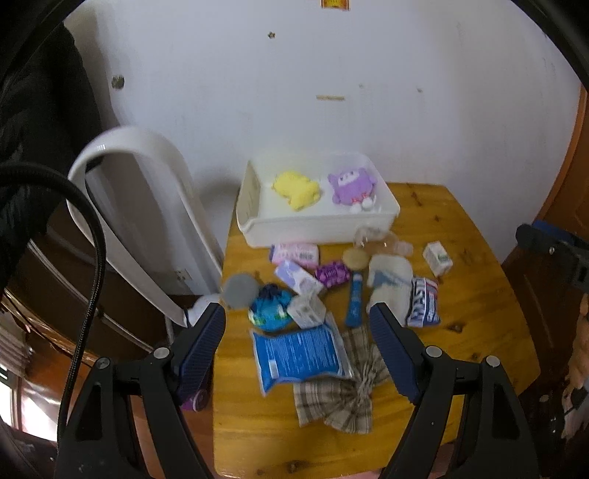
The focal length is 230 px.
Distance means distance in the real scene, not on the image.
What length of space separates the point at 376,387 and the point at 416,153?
0.585 metres

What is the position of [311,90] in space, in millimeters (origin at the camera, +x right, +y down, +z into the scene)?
(47, -378, 443)

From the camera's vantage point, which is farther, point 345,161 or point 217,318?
point 345,161

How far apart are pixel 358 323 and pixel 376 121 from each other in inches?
19.32

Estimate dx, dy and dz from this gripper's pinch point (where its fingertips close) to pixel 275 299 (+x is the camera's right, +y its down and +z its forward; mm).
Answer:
(-25, 43, 205)

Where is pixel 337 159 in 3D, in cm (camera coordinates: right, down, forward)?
(12.1, -23.5, 56.0)

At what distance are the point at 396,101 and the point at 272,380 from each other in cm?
64.0

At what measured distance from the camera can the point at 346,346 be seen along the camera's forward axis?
29.5 cm

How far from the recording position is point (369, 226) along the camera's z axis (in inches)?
16.26

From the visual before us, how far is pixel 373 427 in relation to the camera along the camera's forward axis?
22.2 cm

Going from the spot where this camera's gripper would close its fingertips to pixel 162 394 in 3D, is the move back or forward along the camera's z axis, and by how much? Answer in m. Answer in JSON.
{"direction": "back", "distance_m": 0.080}

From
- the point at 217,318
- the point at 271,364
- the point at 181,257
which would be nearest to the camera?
the point at 217,318

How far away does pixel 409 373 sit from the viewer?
0.064 metres

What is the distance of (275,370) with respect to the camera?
25.6 cm

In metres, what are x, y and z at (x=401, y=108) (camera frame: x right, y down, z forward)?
(0.279, -0.358, 0.447)

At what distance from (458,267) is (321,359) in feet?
1.205

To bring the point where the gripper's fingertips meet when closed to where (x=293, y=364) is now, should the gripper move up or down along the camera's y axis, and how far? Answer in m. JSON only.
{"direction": "down", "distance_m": 0.114}

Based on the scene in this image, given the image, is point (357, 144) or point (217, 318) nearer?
point (217, 318)

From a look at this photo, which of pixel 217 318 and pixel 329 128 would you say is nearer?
pixel 217 318

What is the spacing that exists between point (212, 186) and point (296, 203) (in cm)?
27.2

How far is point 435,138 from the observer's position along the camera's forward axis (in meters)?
0.477

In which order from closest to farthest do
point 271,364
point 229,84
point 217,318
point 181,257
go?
point 217,318 < point 271,364 < point 229,84 < point 181,257

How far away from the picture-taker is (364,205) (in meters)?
0.476

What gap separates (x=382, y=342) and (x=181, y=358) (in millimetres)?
85

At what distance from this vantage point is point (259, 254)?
16.89 inches

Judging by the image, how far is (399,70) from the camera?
14.75 inches

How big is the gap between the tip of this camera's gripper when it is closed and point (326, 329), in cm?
19.1
